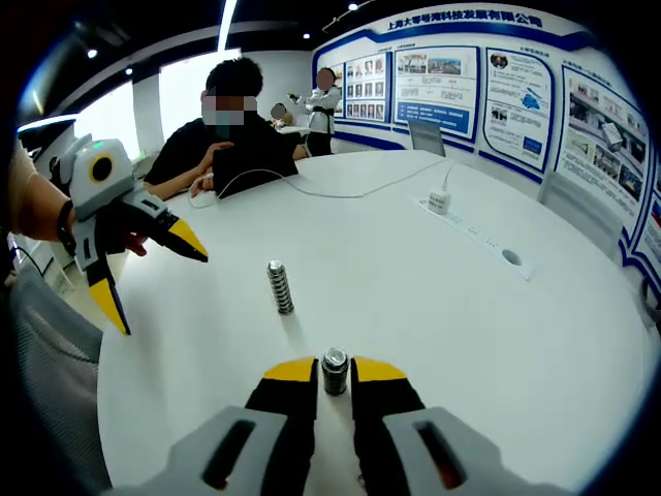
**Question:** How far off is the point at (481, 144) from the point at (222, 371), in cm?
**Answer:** 230.0

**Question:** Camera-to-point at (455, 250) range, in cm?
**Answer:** 28.1

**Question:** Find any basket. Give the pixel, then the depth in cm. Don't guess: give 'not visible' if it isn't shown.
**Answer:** not visible

